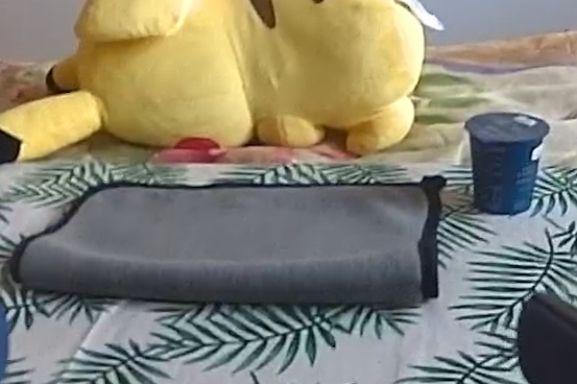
[request] Looking at this image, is the yellow plush toy at (x=282, y=44) placed to the right or the left of the grey towel at (x=137, y=242)?
[reply] right
[request] Where the dark blue cup at (x=502, y=138) currently is, that's where the yellow plush toy at (x=282, y=44) should go; what's the move in the camera's left/right, up/down and forward/back directions? In cm, please.
[reply] right 16.2, down 9.1, back 22.9
[request] Measured from the grey towel at (x=137, y=242), is the dark blue cup at (x=502, y=138) up or down in the camera frame?
[reply] up
